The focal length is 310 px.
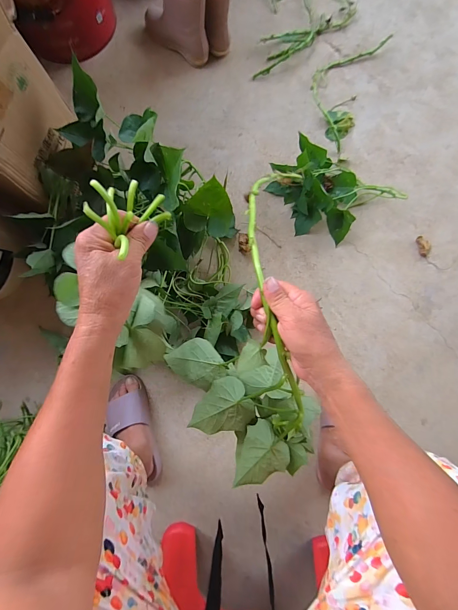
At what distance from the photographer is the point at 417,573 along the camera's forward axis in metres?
0.235

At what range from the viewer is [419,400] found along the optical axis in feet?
2.284

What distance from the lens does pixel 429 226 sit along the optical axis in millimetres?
764

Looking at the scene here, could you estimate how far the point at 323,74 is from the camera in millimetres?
824

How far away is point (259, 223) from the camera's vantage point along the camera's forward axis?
0.781 m

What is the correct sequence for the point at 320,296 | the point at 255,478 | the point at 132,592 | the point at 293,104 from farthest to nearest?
the point at 293,104 → the point at 320,296 → the point at 255,478 → the point at 132,592

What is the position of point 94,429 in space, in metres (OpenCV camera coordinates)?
(-0.117, 0.109, 0.265)

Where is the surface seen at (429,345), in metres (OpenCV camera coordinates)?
(0.477, 0.095, 0.725)

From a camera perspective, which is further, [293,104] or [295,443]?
[293,104]

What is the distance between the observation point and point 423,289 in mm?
745

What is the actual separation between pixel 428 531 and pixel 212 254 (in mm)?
631

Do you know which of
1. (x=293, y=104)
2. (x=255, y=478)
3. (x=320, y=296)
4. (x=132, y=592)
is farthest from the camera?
(x=293, y=104)

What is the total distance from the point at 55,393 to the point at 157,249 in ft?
1.189

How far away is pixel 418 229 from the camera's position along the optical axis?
2.517ft

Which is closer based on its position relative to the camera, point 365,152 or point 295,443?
point 295,443

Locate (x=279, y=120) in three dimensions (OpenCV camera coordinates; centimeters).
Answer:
(13.7, -50.0, 82.6)

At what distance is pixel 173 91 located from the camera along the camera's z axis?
0.839 meters

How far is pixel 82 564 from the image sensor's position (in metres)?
0.235

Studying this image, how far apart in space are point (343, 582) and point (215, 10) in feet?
3.536

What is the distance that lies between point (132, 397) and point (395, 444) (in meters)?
0.574

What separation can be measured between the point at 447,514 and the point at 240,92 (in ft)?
3.135

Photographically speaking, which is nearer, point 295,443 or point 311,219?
point 295,443

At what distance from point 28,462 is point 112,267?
0.542 ft
